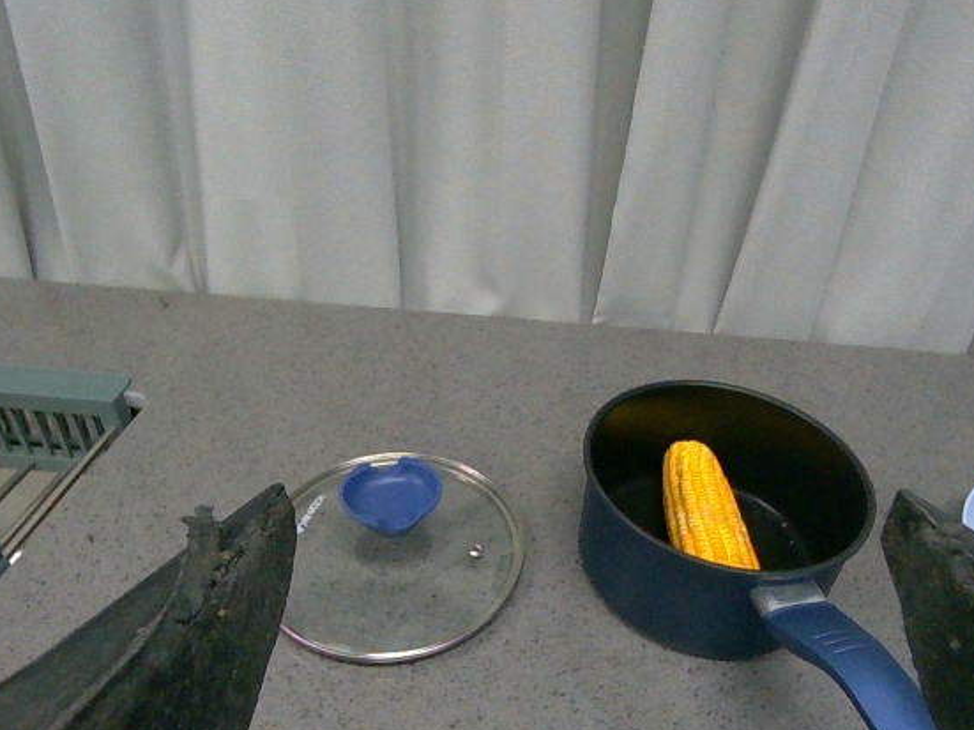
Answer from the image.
How far must the jaws travel forward to reach the level of the corn? Answer in millimeters. Just the number.
237
From the wrist camera view, is the pot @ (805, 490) on the gripper's left side?
Nope
The gripper needs to line up with the corn; what side-to-side move does that take? Answer in millimeters.
right: 100
How far ahead of the fingertips is the pot, measured along the gripper's pointing direction? Answer in millimeters. Just the number.
293
vertical distance from gripper axis to the corn (tool frame)? Answer in millimeters.
down: 213
